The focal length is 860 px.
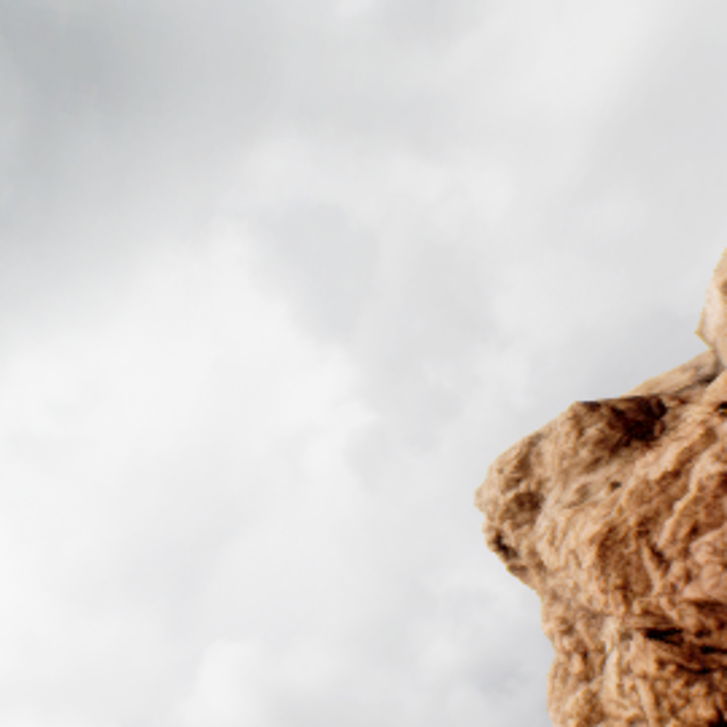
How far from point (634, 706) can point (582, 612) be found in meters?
4.20

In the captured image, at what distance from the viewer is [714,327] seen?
3858cm

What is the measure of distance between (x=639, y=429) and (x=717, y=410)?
808cm

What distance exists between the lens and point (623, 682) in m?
28.9

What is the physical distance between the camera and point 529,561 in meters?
40.0

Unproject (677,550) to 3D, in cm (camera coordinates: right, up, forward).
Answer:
(898, -551, 2595)

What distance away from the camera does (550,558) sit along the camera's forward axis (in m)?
34.4

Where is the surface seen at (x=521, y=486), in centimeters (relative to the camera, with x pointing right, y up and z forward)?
(741, -593, 4132)

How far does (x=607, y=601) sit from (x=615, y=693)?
4.51 meters

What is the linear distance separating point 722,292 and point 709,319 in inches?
58.6

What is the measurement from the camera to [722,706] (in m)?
25.1

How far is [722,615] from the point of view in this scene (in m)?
24.7

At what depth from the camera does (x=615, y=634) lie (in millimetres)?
29899

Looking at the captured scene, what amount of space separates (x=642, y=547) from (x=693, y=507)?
185cm

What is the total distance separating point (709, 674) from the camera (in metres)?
25.7

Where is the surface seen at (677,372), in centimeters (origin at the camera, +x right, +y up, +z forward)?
(1531, -75, 4486)

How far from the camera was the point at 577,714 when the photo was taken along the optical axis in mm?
31215
